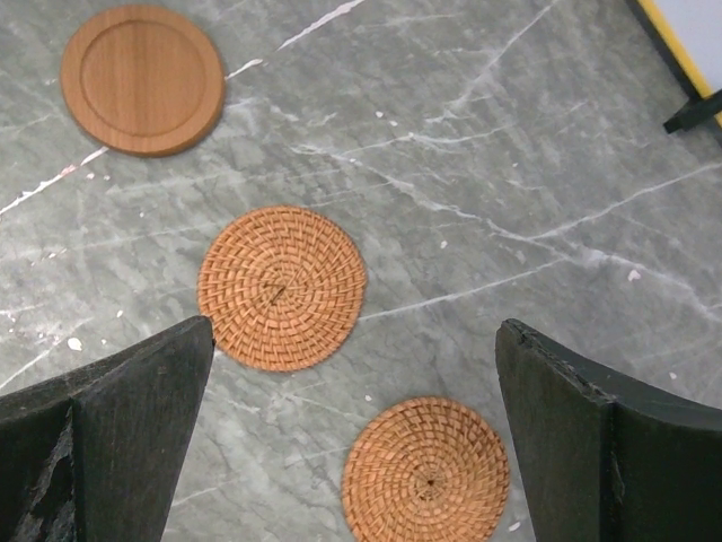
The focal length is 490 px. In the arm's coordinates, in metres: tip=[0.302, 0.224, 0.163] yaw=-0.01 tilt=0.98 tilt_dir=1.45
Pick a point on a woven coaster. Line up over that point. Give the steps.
Woven coaster: pixel (281, 281)
Spot straight below the gripper: (321, 323)
Error right in the picture ≈ -0.024 m
Error up in the picture ≈ 0.025 m
Picture right, in the arm's axes = (cos(yaw), sin(yaw)) = (cos(-0.01), sin(-0.01)) = (1.000, -0.010)
Picture up, in the arm's axes = (-sin(yaw), cos(yaw)) = (0.010, 1.000)
Move = error right × picture right + error up × picture up = -0.024 × (1.000, -0.010) + 0.025 × (0.010, 1.000) = (-0.024, 0.025) m
New position = tip + move = (0.302, 0.224) + (-0.024, 0.025) = (0.278, 0.249) m
Length of the move = √((-0.024)² + 0.025²) = 0.035 m
Lined up already (within 0.02 m)? 0.035 ≥ 0.02, so no
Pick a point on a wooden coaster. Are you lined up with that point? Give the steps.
Wooden coaster: pixel (142, 70)
Spot straight below the gripper: (321, 323)
Error right in the picture ≈ -0.107 m
Error up in the picture ≈ 0.147 m
Picture right, in the arm's axes = (cos(yaw), sin(yaw)) = (cos(-0.01), sin(-0.01)) = (1.000, -0.010)
Picture up, in the arm's axes = (-sin(yaw), cos(yaw)) = (0.010, 1.000)
Move = error right × picture right + error up × picture up = -0.107 × (1.000, -0.010) + 0.147 × (0.010, 1.000) = (-0.106, 0.148) m
New position = tip + move = (0.302, 0.224) + (-0.106, 0.148) = (0.196, 0.372) m
Length of the move = √((-0.106)² + 0.148²) = 0.182 m
Lined up (within 0.02 m)? 0.182 ≥ 0.02, so no
